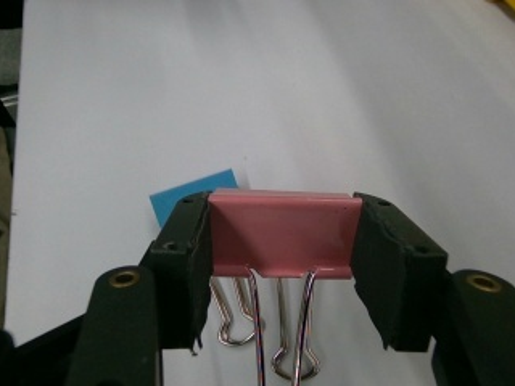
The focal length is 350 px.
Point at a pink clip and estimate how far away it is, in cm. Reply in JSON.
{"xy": [284, 232], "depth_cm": 8.1}
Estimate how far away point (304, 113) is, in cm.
20.3
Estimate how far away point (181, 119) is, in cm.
20.8
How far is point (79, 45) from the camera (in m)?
0.247
